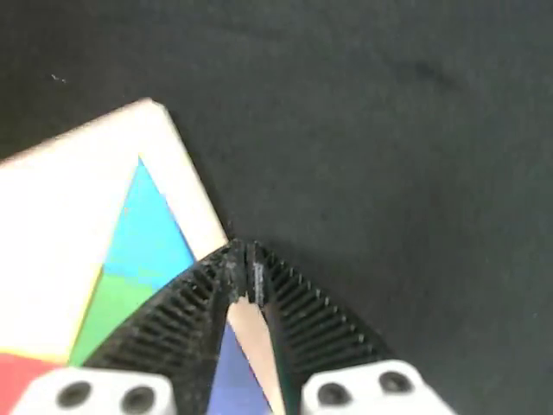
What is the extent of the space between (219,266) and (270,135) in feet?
0.151

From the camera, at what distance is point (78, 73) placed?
4.50 inches

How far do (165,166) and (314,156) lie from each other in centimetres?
4.9

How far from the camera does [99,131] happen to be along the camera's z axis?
0.119 metres

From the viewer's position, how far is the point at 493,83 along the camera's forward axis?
0.467 ft

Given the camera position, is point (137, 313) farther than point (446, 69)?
No

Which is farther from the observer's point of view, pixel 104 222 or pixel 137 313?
pixel 104 222

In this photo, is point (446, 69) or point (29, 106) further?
point (446, 69)

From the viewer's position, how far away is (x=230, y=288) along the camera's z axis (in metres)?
0.118

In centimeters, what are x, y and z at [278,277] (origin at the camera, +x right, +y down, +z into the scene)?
(0.2, 2.2, 11.4)

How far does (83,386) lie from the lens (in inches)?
2.92

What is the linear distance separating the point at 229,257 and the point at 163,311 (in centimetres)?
2.9

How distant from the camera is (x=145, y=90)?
11.9 centimetres

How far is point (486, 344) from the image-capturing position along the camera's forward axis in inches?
6.62

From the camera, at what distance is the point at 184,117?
0.403 feet

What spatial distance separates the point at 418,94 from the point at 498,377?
130mm

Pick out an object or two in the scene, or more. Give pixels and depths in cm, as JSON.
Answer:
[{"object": "light blue triangle", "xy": [149, 236], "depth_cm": 12.8}]

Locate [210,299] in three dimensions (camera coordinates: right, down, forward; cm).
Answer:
(-1.6, 2.5, 10.2)
